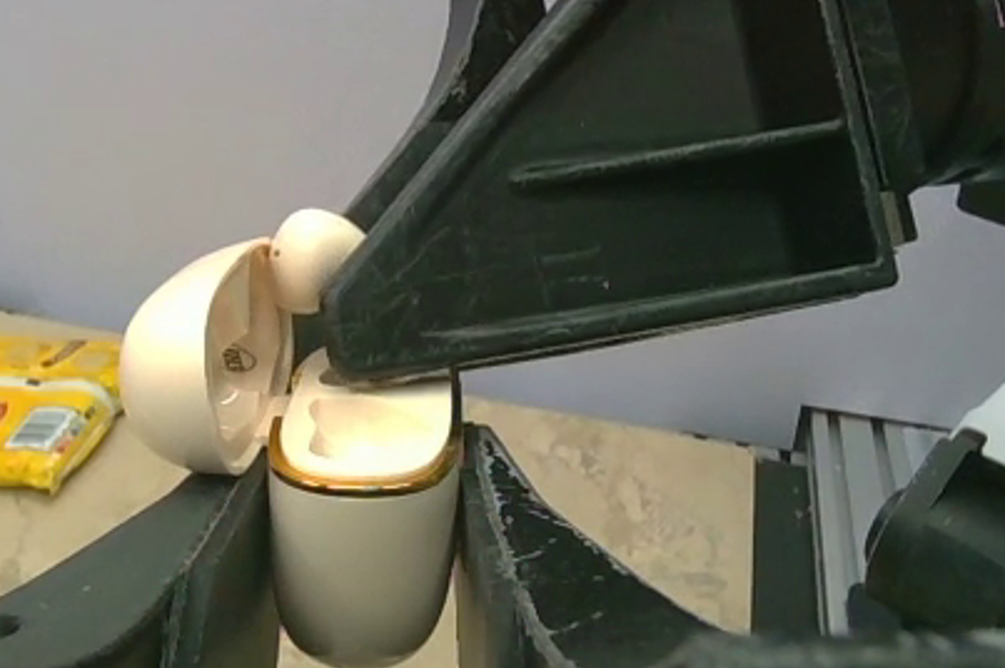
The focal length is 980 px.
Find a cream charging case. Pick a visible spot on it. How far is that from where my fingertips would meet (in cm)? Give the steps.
Where the fingertips would meet: at (371, 455), depth: about 14.8 cm
Cream charging case: at (362, 459), depth: about 11.0 cm
Forward = object depth - fingertip depth = 11.0 - 14.8 = -3.8 cm
Right of the fingertips: about 0.1 cm
Down from the fingertips: about -0.6 cm
Straight-line distance = sqrt(forward^2 + right^2 + down^2) = sqrt((-3.8)^2 + 0.1^2 + (-0.6)^2) = 3.8 cm
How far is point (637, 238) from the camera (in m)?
0.14
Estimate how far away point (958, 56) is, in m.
0.18
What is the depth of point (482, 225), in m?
0.13
